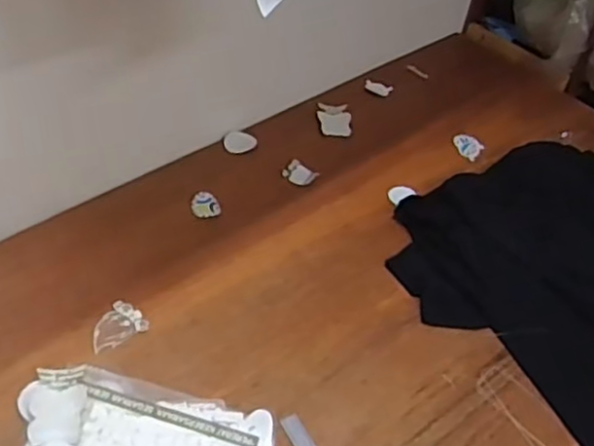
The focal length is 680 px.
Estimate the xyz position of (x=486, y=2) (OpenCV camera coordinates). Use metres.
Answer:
(0.497, -0.578, 1.732)

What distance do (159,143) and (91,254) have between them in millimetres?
268

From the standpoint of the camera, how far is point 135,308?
1.016 meters

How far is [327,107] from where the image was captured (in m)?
1.420

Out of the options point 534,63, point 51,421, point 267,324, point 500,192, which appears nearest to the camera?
point 51,421

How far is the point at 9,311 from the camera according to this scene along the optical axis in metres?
0.997

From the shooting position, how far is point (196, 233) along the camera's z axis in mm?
1134

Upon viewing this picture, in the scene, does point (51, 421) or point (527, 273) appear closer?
point (51, 421)

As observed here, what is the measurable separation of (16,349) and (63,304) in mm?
96

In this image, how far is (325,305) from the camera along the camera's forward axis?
1060 mm

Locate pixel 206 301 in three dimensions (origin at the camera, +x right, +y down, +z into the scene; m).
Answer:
(-0.138, 0.118, 1.041)

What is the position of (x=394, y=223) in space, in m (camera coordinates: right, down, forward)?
(0.170, 0.000, 1.187)

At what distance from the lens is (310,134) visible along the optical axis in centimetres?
136.2

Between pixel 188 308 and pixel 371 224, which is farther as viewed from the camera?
pixel 371 224

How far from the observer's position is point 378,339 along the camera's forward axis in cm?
103.6

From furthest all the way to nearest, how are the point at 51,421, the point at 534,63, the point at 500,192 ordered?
the point at 534,63 → the point at 500,192 → the point at 51,421

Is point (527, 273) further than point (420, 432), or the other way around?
point (527, 273)

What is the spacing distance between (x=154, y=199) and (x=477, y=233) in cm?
56.1

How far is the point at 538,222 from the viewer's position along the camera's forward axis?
113.6 cm

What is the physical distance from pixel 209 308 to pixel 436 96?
30.50 inches

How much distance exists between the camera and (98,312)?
1.004 meters

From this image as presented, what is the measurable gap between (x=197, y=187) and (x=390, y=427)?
530 mm

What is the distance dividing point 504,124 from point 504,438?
2.453 ft
